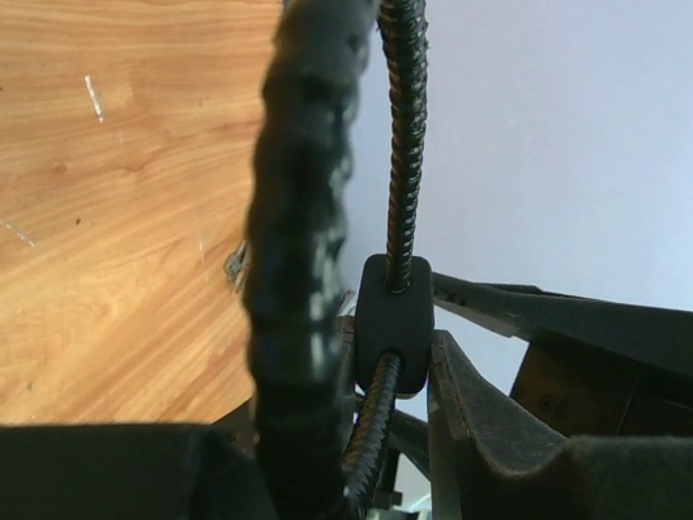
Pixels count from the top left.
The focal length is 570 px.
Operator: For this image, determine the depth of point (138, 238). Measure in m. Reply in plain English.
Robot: The depth at point (138, 238) is 0.382 m.
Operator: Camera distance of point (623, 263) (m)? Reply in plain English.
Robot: Seen from the camera, point (623, 263) lies at a depth of 0.716 m.
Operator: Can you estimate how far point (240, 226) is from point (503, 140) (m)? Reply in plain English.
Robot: The actual distance between point (503, 140) and point (240, 226) is close to 0.378 m.
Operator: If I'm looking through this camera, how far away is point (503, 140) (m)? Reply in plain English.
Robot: Measured from the camera, point (503, 140) is 0.712 m away.
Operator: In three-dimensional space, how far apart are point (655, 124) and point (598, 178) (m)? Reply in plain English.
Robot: The distance from point (655, 124) to point (598, 178) is 0.090 m.
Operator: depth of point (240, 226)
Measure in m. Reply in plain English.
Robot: From the viewpoint of this photo, point (240, 226) is 0.510 m away.
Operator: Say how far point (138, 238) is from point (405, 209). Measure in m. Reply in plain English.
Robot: The vector from point (138, 238) to point (405, 209) has a length of 0.309 m.
